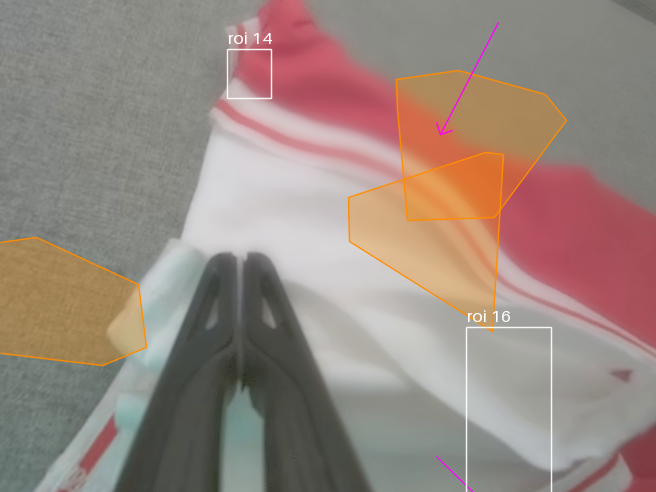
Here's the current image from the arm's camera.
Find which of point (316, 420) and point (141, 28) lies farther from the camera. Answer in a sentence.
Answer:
That would be point (141, 28).
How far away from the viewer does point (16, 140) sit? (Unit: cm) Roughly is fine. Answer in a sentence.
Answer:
I'd say 12 cm.
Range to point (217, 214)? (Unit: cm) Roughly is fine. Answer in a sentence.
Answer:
It's about 14 cm away.
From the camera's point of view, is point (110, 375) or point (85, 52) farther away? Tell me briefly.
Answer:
Point (85, 52).
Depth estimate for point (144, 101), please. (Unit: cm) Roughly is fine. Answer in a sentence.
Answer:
I'd say 15 cm.
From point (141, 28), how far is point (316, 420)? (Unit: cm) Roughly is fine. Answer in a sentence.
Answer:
My estimate is 16 cm.
